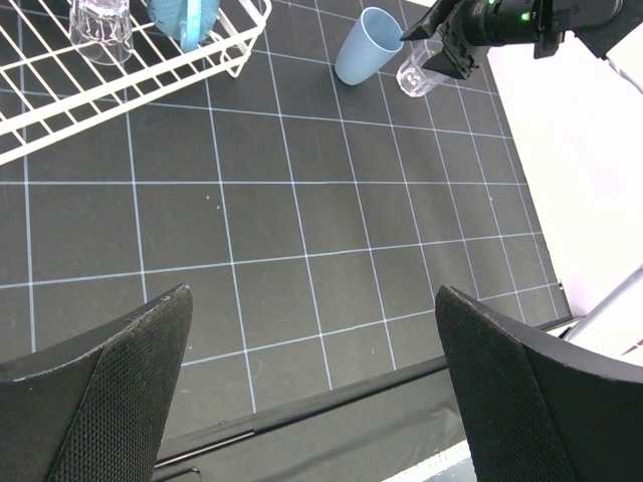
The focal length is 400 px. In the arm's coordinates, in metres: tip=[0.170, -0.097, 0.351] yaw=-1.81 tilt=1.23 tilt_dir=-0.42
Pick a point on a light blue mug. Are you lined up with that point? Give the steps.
Light blue mug: pixel (186, 20)
Going straight down, the gripper lands at: (177, 344)
Gap right in the picture: about -0.040 m, ignoring height (the point only appears right of the landing spot because of the viewpoint)
Gap up in the picture: about 0.355 m
Picture right, in the arm's axes = (cos(yaw), sin(yaw)) = (cos(-1.81), sin(-1.81)) = (-0.237, -0.972)
Picture up, in the arm's axes = (-sin(yaw), cos(yaw)) = (0.972, -0.237)
Move = gap right * picture right + gap up * picture up = -0.040 * (-0.237, -0.972) + 0.355 * (0.972, -0.237) = (0.355, -0.045) m
Goal = tip + move = (0.170, -0.097) + (0.355, -0.045) = (0.525, -0.142) m
Distance to move = sqrt(0.355^2 + (-0.045)^2) = 0.358 m
Lined up (within 0.02 m)? 0.358 >= 0.02, so no
